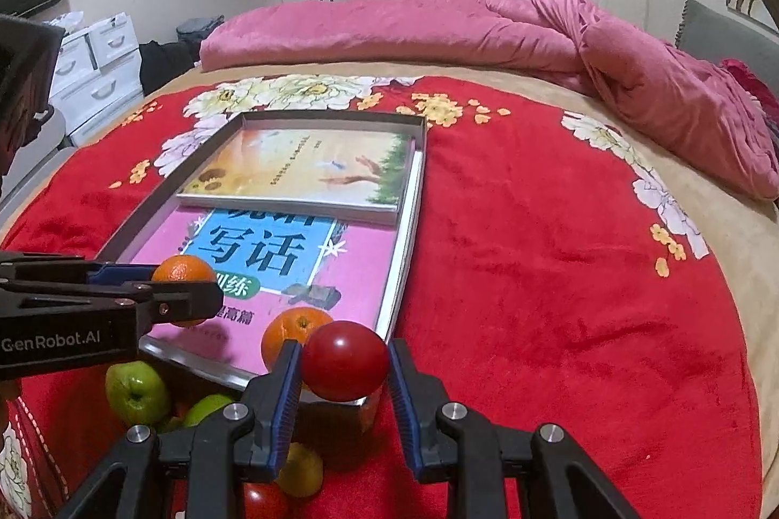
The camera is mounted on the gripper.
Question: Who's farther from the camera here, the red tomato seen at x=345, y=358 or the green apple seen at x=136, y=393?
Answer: The green apple.

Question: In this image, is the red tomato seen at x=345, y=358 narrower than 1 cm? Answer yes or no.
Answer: No.

